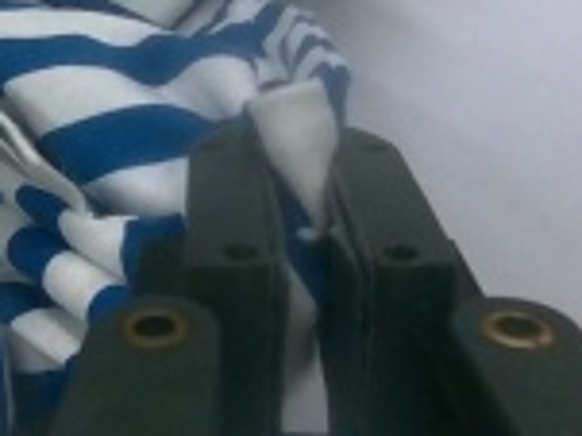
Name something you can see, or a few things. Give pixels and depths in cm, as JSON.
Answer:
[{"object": "cloth", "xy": [75, 67], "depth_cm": 12.2}]

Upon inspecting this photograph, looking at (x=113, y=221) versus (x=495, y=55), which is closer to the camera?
(x=113, y=221)

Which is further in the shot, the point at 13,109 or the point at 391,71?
the point at 391,71

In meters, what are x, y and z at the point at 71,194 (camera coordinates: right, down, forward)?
(-0.028, -0.003, 0.104)

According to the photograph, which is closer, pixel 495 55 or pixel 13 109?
pixel 13 109

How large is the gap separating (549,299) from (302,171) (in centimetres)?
8.0

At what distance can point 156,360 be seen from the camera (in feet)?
0.217

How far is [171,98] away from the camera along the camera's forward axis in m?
0.123

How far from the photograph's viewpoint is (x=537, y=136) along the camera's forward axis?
0.597 feet

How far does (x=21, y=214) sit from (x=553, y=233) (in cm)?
10.5

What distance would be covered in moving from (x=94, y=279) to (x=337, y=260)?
0.029m

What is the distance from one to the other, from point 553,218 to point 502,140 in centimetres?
2.0

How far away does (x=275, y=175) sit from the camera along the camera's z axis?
9.7cm

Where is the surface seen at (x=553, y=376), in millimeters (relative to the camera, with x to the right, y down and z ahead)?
(20, 12, 68)

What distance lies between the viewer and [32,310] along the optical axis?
10.1 cm

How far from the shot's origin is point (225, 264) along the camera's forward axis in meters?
0.077

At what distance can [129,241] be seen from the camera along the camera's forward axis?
0.097 metres

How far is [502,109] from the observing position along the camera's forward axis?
0.609ft
